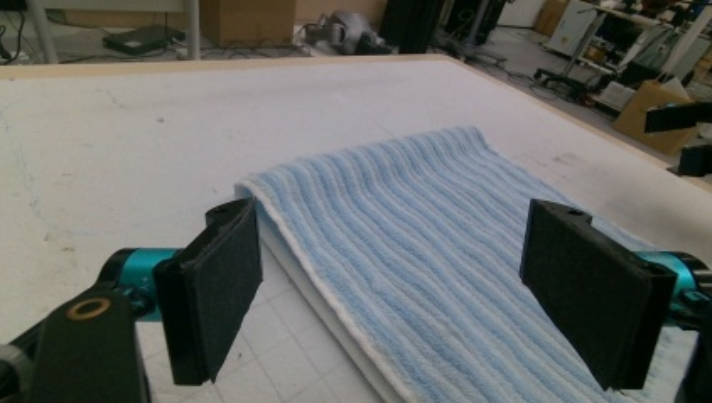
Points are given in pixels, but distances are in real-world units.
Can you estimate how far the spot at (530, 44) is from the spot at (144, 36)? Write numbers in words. four hundred fifty-seven centimetres
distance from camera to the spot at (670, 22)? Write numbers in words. two hundred eighty-one centimetres
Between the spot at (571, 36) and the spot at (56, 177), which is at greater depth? the spot at (571, 36)
